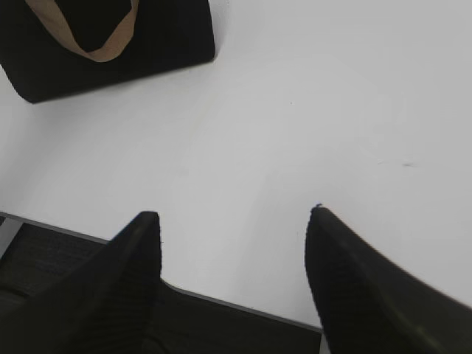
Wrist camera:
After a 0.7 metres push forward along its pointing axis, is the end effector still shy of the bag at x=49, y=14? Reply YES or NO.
NO
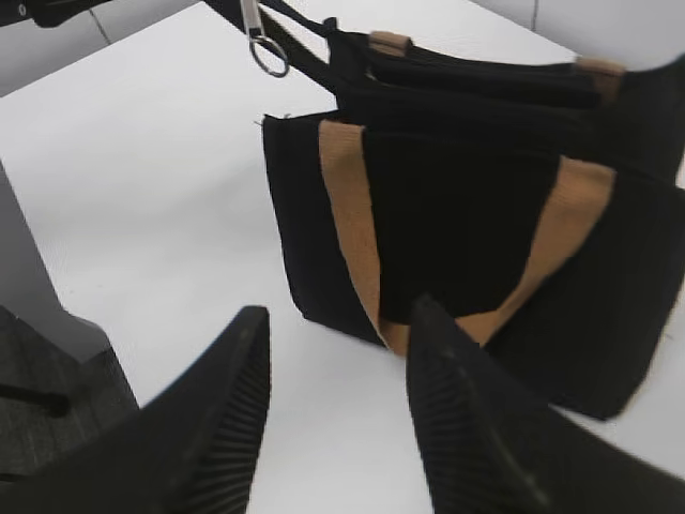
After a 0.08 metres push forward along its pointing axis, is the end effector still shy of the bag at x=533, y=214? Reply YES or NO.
YES
